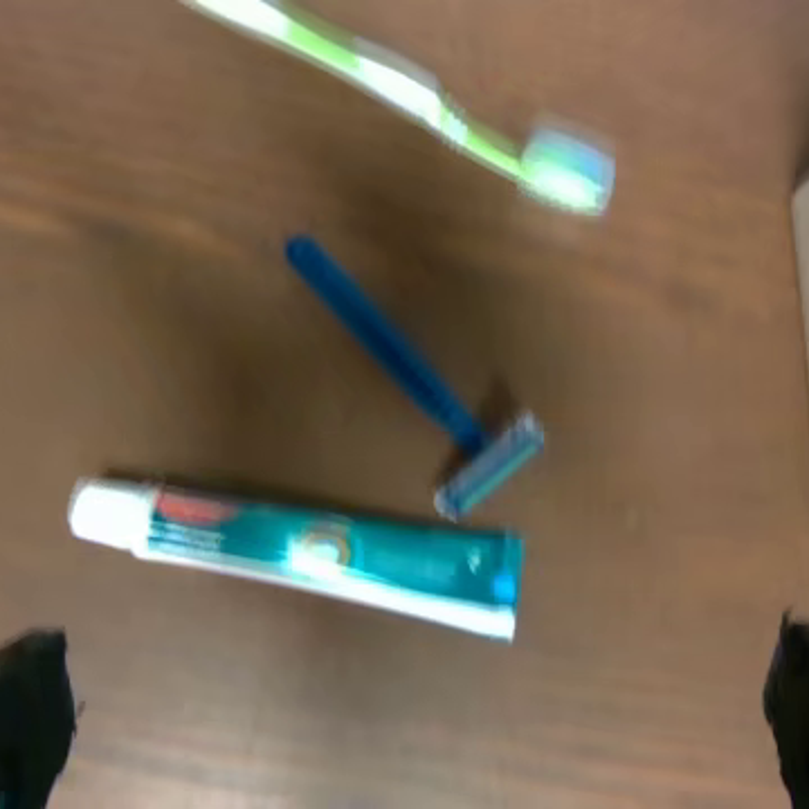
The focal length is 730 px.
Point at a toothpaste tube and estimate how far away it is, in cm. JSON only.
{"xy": [412, 569], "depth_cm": 24.2}
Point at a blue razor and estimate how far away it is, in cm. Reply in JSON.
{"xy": [497, 457], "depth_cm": 25.3}
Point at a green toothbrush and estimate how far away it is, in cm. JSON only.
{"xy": [562, 167], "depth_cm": 29.0}
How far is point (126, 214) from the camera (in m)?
0.268
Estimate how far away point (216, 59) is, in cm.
28.6
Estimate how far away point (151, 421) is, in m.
0.252
